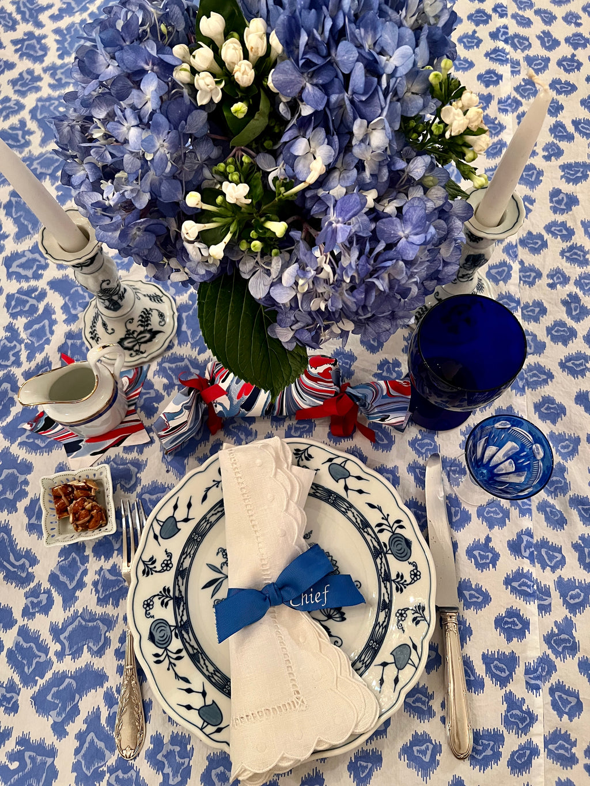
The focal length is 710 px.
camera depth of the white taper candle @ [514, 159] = 51.6 cm
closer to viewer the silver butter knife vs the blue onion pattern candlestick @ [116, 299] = the silver butter knife
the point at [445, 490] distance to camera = 61.3 cm
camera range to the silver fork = 55.5 cm
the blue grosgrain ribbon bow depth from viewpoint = 53.1 cm
